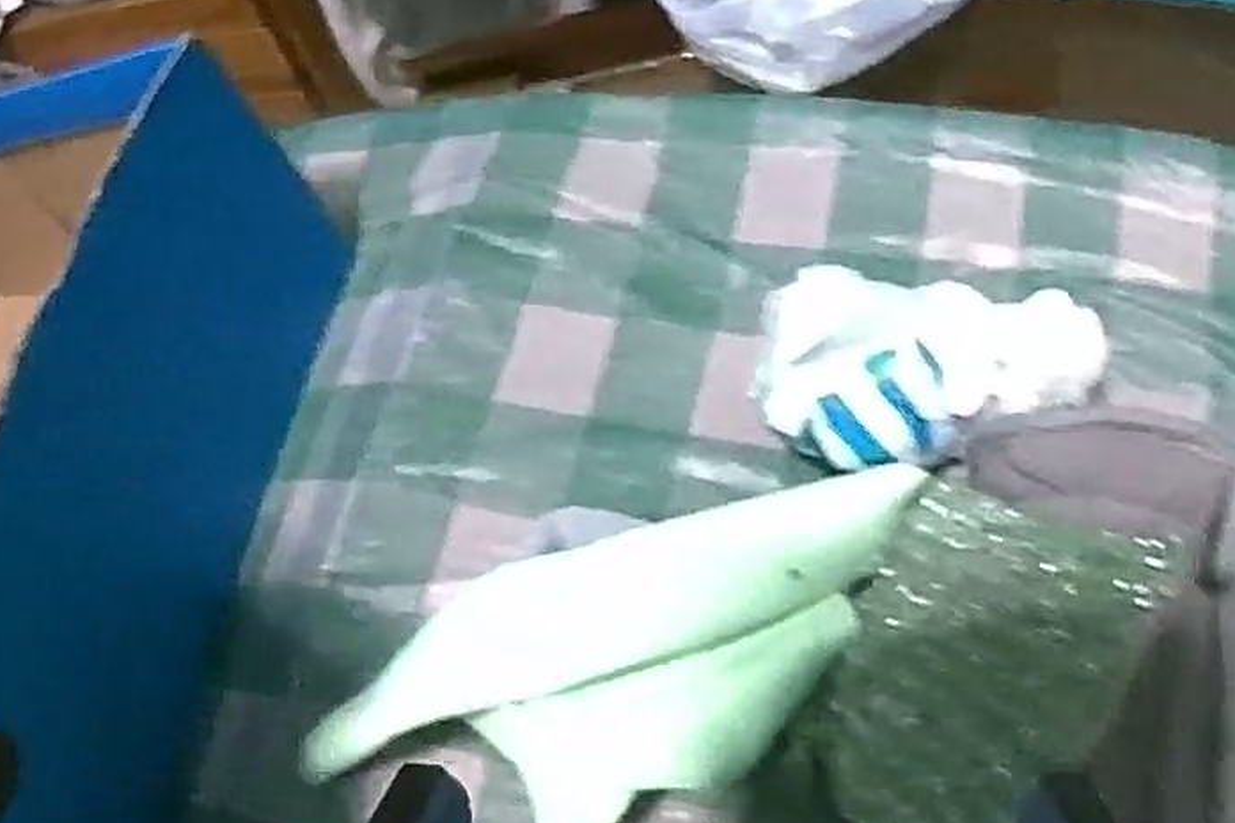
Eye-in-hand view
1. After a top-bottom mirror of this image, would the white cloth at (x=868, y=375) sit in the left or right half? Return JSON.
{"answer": "right"}
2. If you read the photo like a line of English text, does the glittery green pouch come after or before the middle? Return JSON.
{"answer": "after"}
